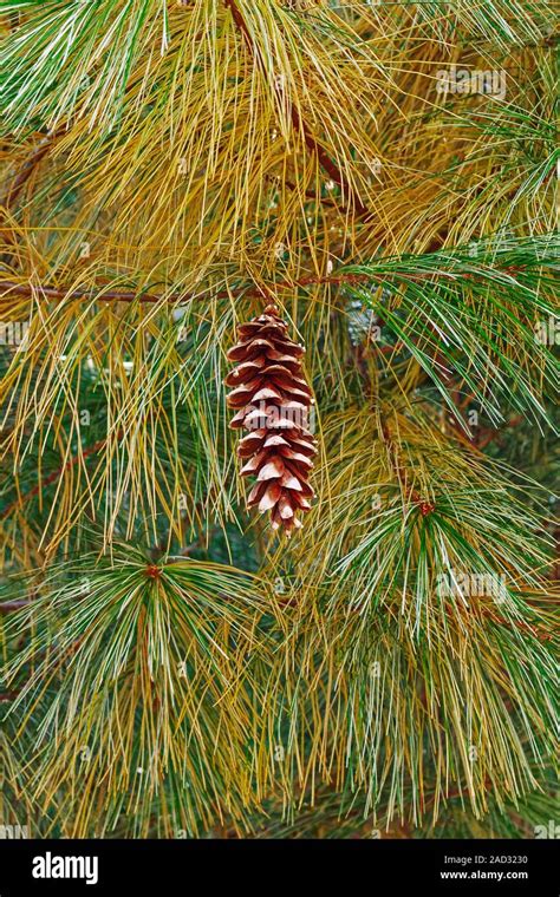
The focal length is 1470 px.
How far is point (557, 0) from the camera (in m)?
1.00
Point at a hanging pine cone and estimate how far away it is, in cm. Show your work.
Location: (273, 417)
Opposite edges: (266, 308), (287, 532)
Size in the image = √((287 - 266)² + (532 - 308)²) = 225 px
Physical size ≈ 13.5 cm
Distance from the camera = focal length · physical size / size in the image = 1470 · 13.5 / 225 = 88.2 cm
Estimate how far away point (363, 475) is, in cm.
98.0
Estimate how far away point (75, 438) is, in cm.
117.1
